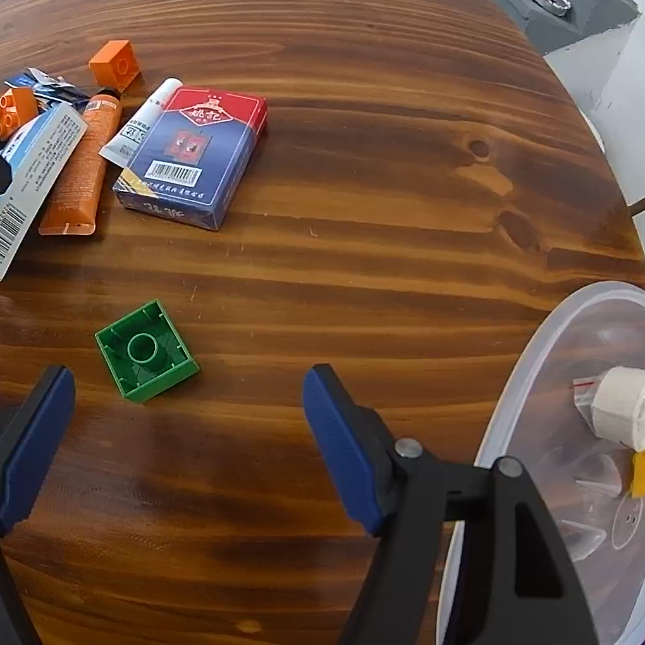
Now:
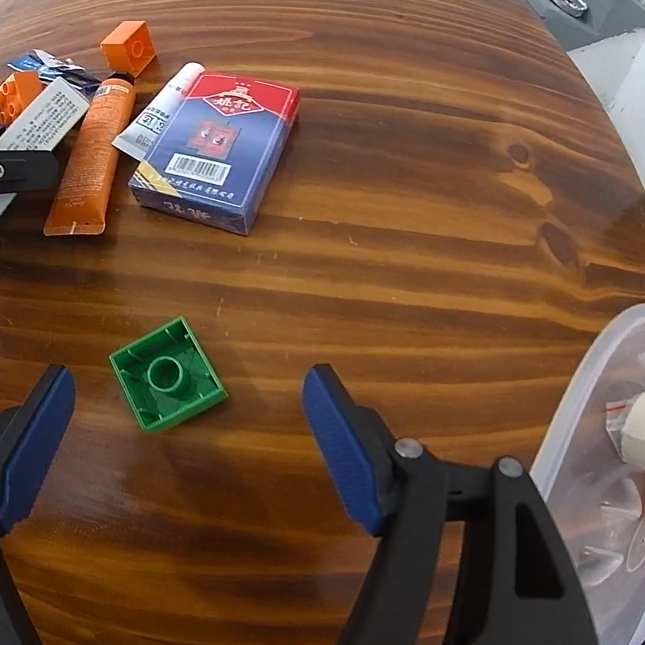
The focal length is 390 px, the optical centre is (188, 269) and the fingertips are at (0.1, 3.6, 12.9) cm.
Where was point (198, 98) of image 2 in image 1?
[175, 110]
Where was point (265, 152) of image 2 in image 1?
[233, 156]
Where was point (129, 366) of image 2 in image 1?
[113, 344]
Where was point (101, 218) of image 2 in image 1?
[92, 220]
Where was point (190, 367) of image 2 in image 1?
[166, 343]
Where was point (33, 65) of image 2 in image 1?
[28, 82]
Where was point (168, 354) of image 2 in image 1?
[145, 332]
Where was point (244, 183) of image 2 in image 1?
[213, 184]
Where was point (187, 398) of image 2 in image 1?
[163, 371]
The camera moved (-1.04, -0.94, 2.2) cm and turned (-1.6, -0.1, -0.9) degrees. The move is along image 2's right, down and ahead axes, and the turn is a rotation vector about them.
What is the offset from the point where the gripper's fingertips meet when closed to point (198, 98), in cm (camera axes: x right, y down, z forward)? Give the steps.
In image 1: (175, 110)
Lens distortion: small
Corrected for the turn = (175, 110) rotated by (1.6, 0.1, 0.9) degrees = (178, 97)
Shift in x = 178 - 198 = -20 px
Pixels from centre = 178 - 188 = -10 px
Depth = (focal length × move right - pixels from centre × move ahead) / shift = (390 × (-1.04) - (-10) × 2.2) / (-20) = (-405.6 - (-22)) / (-20) = -383.6 / (-20) = 19.2 cm
Right of the camera ≈ 0.5 cm
Down from the camera ≈ -9.1 cm
Offset = (right, down, depth) - fingertips = (0.5, -9.1, 19.2) - (0.1, 3.6, 12.9) = (0.4, -12.7, 6.3) cm
Between the fingers? no
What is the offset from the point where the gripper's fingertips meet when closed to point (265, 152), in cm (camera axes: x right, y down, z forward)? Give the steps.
In image 1: (233, 156)
Lens distortion: too large to triangulate
Estimated depth ≈ 16.9 cm
Right of the camera ≈ 3.5 cm
Down from the camera ≈ -5.3 cm
Offset = (right, down, depth) - fingertips = (3.5, -5.3, 16.9) - (0.1, 3.6, 12.9) = (3.4, -8.9, 4.0) cm
Between the fingers? no
